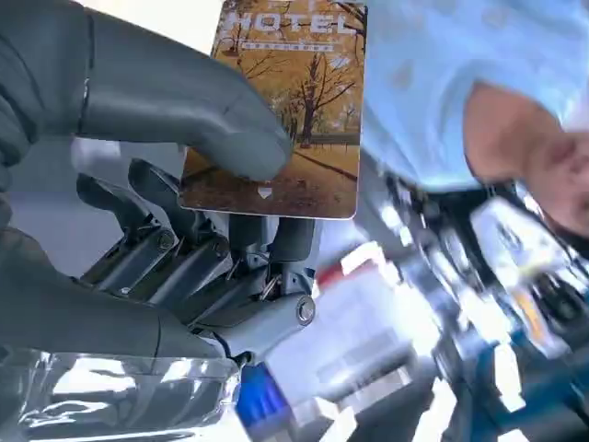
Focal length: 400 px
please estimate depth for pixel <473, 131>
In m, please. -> about 0.696 m
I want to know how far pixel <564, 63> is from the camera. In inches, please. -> about 25.2 in
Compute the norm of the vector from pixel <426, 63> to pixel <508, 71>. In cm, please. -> about 13.0 cm
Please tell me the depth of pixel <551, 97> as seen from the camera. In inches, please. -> about 25.8 in
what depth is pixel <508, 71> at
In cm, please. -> about 65.7 cm
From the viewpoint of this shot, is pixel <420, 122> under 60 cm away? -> no
